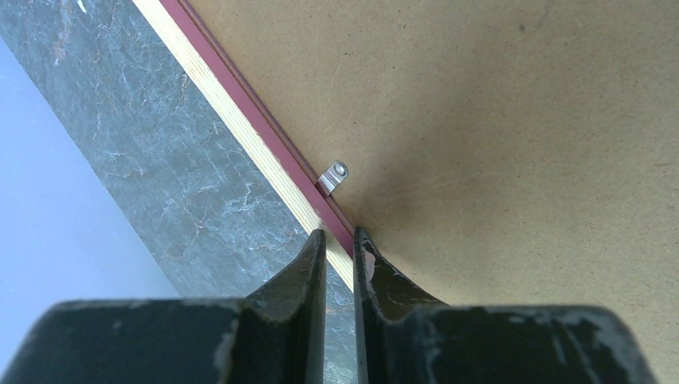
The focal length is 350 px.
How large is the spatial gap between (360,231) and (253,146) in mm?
71

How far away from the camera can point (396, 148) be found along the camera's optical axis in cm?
13.6

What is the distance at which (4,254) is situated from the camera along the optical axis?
0.373m

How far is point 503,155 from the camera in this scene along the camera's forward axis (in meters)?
0.115

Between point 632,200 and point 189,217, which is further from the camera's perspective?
point 189,217

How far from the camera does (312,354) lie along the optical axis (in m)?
0.076

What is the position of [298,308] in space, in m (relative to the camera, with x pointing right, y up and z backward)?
(-0.009, -0.022, -0.067)

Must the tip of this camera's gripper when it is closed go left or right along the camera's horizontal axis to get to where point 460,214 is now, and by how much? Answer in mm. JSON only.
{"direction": "right", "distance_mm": 48}

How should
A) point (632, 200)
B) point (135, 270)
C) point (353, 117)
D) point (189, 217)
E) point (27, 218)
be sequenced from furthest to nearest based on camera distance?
point (135, 270) > point (27, 218) > point (189, 217) > point (353, 117) > point (632, 200)

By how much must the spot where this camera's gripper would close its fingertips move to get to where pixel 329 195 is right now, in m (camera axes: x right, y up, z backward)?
(-0.005, 0.017, -0.017)

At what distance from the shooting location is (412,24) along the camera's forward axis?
108mm

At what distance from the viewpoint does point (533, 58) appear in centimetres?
9.7

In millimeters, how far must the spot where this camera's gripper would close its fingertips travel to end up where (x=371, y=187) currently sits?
25

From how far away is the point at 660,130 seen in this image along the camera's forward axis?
0.089 metres

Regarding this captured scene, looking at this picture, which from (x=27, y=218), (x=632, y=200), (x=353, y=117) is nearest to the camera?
(x=632, y=200)

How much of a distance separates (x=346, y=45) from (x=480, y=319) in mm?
113

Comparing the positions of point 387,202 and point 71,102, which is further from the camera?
point 71,102

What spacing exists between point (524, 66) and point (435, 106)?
0.030 m

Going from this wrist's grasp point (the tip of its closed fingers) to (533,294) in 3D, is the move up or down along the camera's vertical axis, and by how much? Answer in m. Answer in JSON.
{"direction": "down", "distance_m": 0.022}

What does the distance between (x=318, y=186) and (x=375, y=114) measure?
0.049 m

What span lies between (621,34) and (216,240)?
265mm

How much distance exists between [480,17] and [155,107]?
19.7 centimetres

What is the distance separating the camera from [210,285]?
343 mm

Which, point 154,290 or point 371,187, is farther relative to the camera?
point 154,290

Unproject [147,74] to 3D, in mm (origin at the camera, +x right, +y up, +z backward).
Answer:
(-115, 70, -201)

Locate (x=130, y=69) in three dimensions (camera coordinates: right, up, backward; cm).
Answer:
(-13.0, 7.6, -20.9)

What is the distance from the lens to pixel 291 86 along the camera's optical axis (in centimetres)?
14.6
